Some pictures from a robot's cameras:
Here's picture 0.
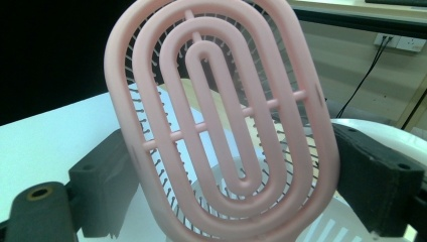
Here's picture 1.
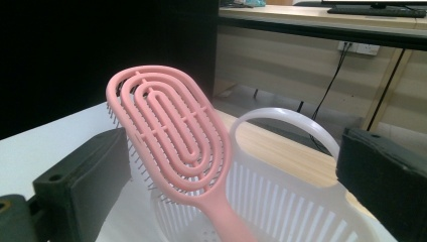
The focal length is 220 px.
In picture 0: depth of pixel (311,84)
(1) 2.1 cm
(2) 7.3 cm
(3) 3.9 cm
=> 2
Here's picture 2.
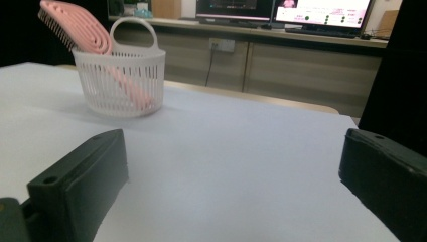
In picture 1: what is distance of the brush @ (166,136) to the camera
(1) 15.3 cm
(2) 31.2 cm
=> 1
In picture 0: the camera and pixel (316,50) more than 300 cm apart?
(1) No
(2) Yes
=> 1
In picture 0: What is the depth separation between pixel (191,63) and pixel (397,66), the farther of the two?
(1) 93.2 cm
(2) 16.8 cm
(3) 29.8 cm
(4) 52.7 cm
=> 1
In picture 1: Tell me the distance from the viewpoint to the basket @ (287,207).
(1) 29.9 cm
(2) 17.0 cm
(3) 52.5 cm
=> 2
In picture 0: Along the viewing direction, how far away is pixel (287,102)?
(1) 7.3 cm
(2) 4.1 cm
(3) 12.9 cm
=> 1
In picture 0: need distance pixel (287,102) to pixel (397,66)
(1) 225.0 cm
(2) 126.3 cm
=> 2
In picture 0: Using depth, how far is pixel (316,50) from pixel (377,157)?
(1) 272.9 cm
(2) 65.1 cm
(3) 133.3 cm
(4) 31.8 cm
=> 3
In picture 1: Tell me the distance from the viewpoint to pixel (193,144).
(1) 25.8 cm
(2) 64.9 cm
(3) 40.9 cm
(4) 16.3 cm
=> 4
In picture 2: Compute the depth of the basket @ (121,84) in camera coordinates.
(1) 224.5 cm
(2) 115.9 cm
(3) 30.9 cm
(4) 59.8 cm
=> 3
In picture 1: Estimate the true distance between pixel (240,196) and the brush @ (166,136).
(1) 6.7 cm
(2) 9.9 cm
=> 2
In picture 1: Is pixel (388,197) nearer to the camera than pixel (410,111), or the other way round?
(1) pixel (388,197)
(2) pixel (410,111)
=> 1
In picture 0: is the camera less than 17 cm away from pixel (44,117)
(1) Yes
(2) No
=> 2
